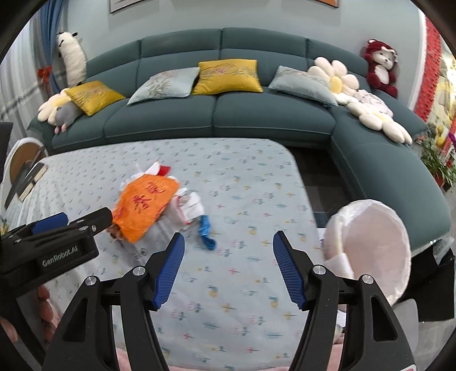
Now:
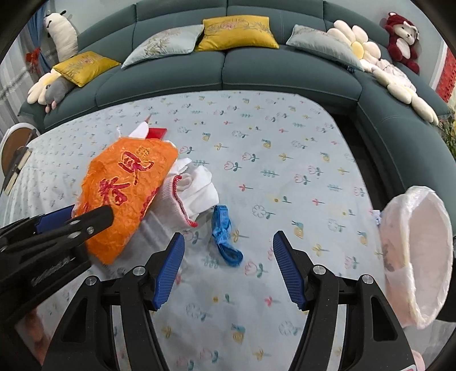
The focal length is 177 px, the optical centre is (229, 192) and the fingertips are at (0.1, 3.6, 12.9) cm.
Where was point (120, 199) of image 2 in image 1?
[145, 206]
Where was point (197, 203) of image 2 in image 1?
[191, 213]
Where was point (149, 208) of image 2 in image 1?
[160, 214]
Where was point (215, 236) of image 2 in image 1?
[200, 231]
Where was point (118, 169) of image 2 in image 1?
[144, 191]
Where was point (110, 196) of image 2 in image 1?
[139, 204]
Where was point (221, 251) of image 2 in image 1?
[204, 240]
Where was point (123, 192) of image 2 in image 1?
[147, 203]
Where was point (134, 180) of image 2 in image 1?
[154, 197]
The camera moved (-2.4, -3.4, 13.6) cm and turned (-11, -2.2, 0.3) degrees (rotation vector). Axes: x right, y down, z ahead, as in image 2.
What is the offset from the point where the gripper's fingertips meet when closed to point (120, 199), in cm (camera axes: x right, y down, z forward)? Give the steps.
In image 1: (145, 206)
Lens distortion: too large to triangulate
Depth by eye ≈ 13.2 cm
Right of the camera ≈ -9.3 cm
Down from the camera ≈ 0.6 cm
From the fingertips = (right, down, depth) - fingertips = (-9.3, 0.6, 13.2) - (0.1, 3.6, 12.9) = (-9.4, -3.0, 0.3) cm
Would closing now pinch that exact spot? no
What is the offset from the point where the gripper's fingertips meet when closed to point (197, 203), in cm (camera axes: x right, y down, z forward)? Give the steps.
In image 1: (191, 213)
Lens distortion: small
Without the rotation = (191, 213) rotated by (11, 2.2, -0.3) degrees = (198, 179)
Disparity in y = 179 - 203 = -24 px
Pixels from centre = 179 - 192 = -13 px
Depth = (focal length × move down - pixels from centre × move ahead) / disparity = (177 × (-3.4) - (-13) × 13.6) / (-24) = (-601.8 - (-176.8)) / (-24) = -425 / (-24) = 17.7 cm
Right of the camera = (x - centre x) × depth / focal length = (197 - 229) × 17.7 / 177 = -3.2 cm
Down from the camera = (y - centre y) × depth / focal length = (203 - 192) × 17.7 / 177 = 1.1 cm
From the fingertips = (right, down, depth) - fingertips = (-3.2, 1.1, 17.7) - (0.1, 3.6, 12.9) = (-3.3, -2.5, 4.8) cm
Would closing now pinch that exact spot? no
